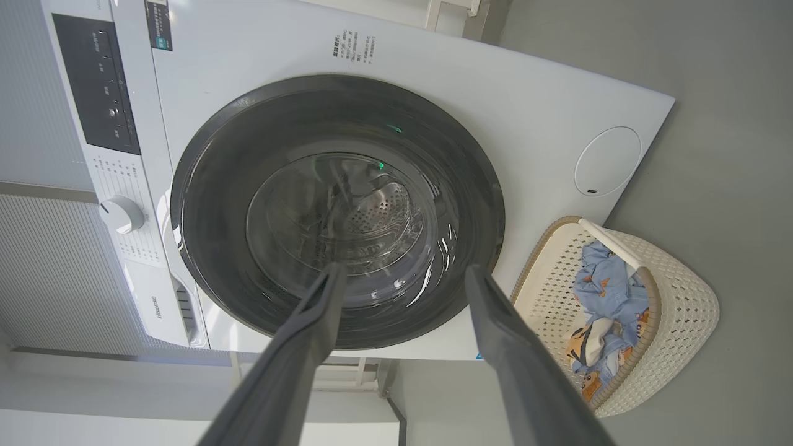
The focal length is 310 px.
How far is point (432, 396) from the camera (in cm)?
122.4
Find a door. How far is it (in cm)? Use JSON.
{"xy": [210, 186], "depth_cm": 37.0}
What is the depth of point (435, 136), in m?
0.359
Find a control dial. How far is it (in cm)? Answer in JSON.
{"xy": [122, 214], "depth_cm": 41.0}
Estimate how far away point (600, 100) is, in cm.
39.3
